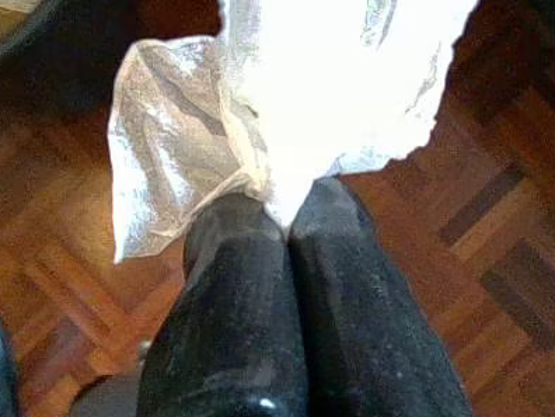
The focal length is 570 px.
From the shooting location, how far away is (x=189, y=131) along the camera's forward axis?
0.109 m

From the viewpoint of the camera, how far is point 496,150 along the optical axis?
702mm

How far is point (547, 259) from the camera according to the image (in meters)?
0.699

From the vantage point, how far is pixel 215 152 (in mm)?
103

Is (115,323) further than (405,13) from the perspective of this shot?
Yes

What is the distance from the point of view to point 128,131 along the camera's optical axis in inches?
4.65

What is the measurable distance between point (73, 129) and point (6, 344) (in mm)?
274

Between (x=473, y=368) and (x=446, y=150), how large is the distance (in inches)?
10.85

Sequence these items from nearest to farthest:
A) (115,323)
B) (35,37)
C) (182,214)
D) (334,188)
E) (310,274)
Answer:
(310,274), (334,188), (182,214), (35,37), (115,323)

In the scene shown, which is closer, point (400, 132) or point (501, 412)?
point (400, 132)

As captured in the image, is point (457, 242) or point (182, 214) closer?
point (182, 214)

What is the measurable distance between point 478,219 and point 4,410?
24.17 inches

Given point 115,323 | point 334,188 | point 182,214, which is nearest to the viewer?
point 334,188

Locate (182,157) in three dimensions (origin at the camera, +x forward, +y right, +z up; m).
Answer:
(0.111, -0.019, 0.010)

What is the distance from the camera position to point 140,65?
117mm

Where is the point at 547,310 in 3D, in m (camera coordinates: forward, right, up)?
(0.699, 0.336, -0.128)

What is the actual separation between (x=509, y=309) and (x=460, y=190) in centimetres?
16.3

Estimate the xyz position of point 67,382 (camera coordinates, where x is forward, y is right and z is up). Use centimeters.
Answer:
(67.9, -25.9, -21.4)

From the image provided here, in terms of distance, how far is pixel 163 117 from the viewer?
0.114 meters

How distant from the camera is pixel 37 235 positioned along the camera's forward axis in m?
0.687

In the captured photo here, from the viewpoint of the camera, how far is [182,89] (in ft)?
0.364

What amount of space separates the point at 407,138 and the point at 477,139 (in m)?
0.644

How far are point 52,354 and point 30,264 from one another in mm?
114
